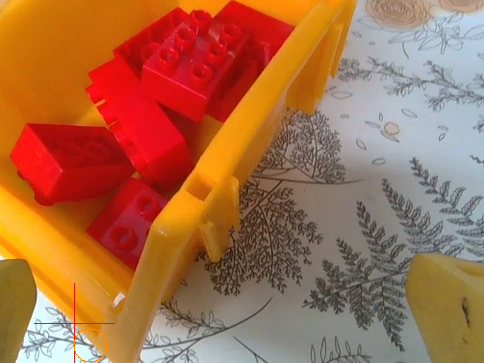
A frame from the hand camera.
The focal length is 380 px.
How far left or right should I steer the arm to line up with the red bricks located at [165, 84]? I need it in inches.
0.9 left
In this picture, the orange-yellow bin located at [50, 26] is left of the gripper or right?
left
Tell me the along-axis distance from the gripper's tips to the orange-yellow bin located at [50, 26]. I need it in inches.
4.0
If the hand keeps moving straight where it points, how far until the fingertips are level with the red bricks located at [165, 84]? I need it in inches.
3.4
